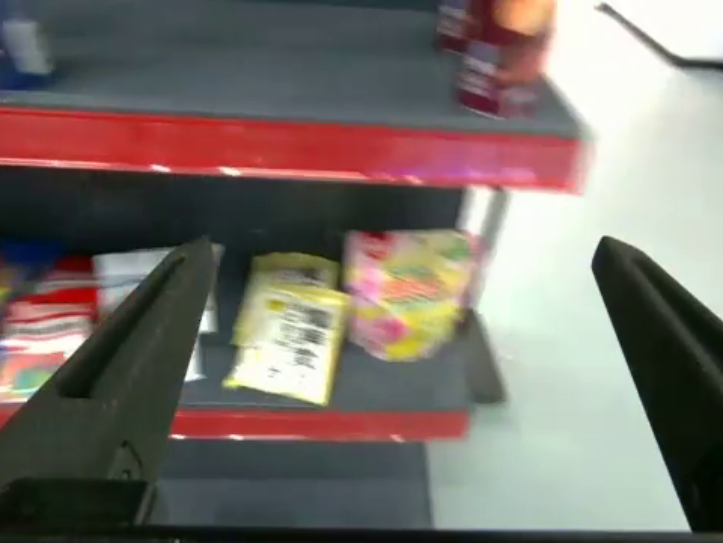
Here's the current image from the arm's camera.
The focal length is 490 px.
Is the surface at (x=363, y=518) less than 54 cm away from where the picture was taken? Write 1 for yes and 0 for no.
0
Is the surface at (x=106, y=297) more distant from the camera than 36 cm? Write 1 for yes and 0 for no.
1
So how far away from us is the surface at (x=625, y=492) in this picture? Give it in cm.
Its depth is about 115.5 cm.
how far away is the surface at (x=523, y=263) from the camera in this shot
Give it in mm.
That's 1658 mm.
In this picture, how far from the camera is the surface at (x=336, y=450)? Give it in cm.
The surface at (x=336, y=450) sits about 104.4 cm away.
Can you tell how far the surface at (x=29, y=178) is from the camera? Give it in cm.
It's 74.4 cm away.
